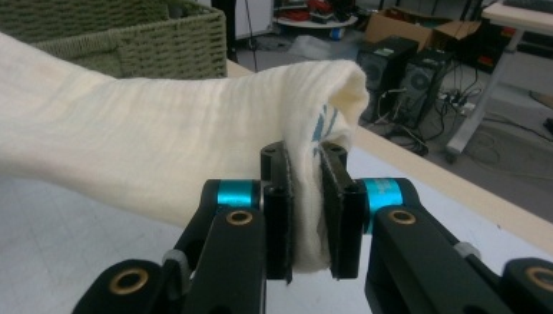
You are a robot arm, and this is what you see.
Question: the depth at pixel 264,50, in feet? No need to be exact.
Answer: 8 feet

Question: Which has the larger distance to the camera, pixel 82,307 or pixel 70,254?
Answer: pixel 70,254

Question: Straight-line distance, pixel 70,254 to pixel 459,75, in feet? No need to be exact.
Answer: 8 feet

